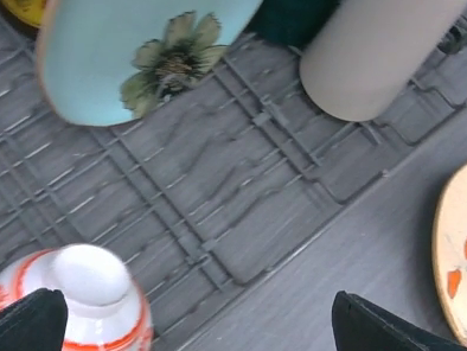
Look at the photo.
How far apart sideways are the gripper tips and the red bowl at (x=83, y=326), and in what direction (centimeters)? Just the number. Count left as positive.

6.5

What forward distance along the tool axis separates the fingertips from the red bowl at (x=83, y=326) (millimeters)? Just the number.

49

